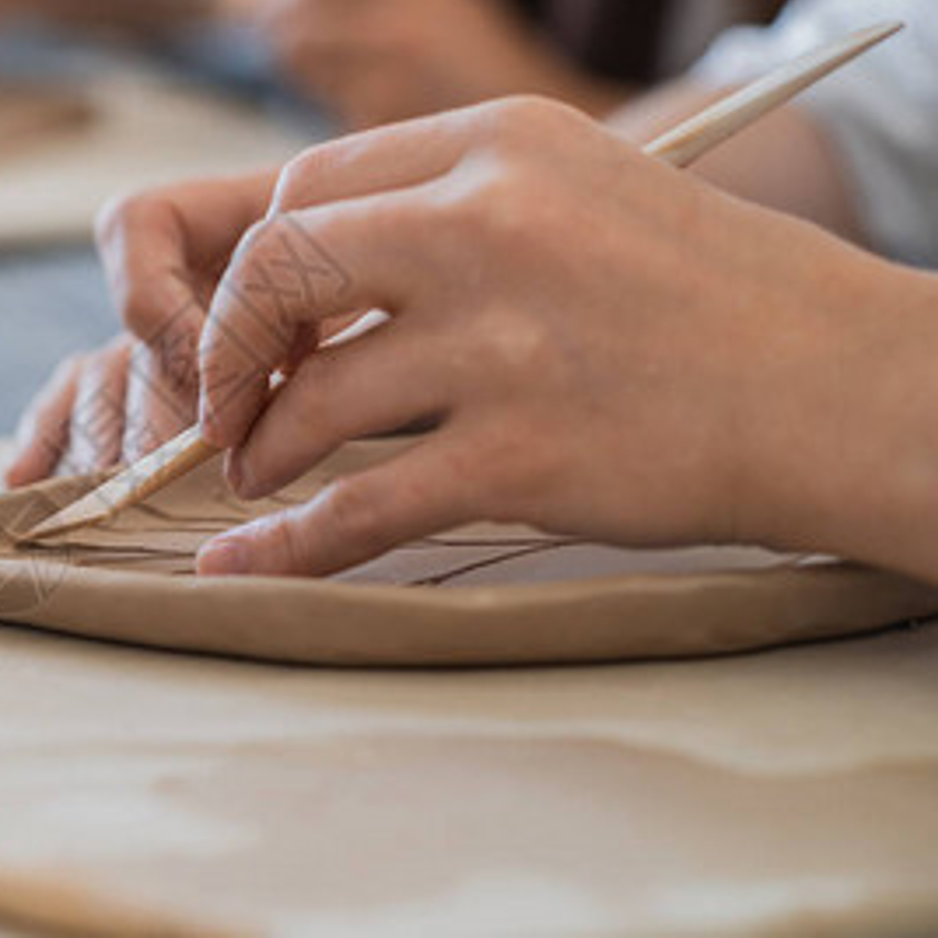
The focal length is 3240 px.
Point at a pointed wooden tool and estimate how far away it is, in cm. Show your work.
Pixel: (659, 148)
Opposite edges: (29, 540), (897, 22)
Apparent size = √((897 - 29)² + (540 - 22)²) = 1011 px
Physical size ≈ 18.9 cm
Depth = focal length × physical size / apparent size = 3240 × 18.9 / 1011 = 60.6 cm
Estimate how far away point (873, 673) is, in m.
0.600
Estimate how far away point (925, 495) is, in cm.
58.4
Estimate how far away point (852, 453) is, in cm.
58.4
